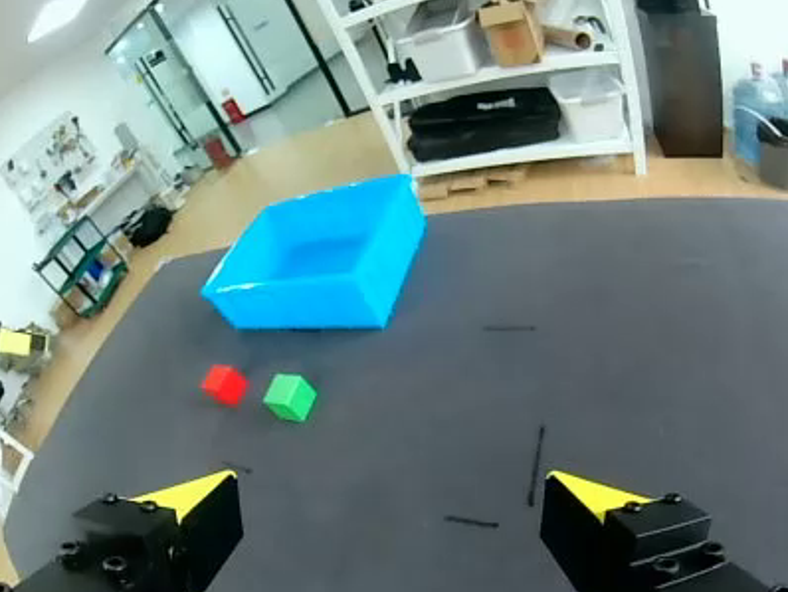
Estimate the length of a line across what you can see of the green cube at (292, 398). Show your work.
Physical size: about 4.3 cm
Endpoints: (269, 386), (312, 408)
Apparent size = sqrt((312 - 269)^2 + (408 - 386)^2) = 48 px
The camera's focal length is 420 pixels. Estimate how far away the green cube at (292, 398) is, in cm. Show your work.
Distance from the camera = focal length * physical size / apparent size = 420 * 4.3 / 48 = 37.6 cm
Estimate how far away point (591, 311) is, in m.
0.32
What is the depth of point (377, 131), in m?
2.87
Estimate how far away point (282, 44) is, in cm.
306.9
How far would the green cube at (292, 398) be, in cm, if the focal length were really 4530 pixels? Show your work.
Distance from the camera = focal length * physical size / apparent size = 4530 * 4.3 / 48 = 405.8 cm
